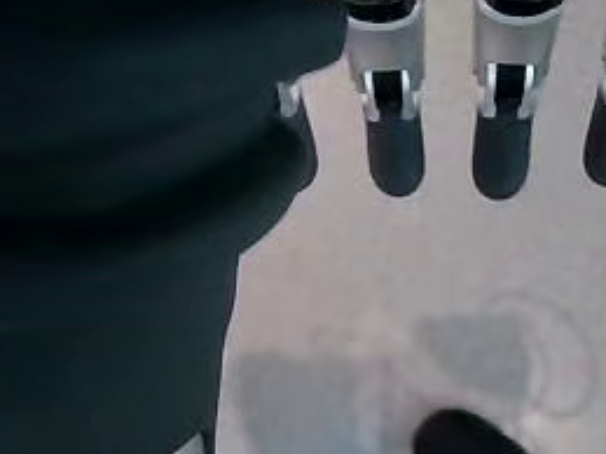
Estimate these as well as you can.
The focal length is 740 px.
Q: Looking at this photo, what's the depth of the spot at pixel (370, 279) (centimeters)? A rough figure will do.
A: That's 61cm.
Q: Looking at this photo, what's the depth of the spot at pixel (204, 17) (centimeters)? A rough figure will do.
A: That's 7cm.
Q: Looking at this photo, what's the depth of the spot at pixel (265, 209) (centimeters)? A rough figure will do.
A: That's 8cm.
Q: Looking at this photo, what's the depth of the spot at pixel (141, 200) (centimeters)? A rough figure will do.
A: That's 7cm.
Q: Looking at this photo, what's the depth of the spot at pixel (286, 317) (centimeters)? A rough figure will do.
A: That's 62cm.
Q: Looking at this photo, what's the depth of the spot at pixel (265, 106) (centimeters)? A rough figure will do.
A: That's 8cm.
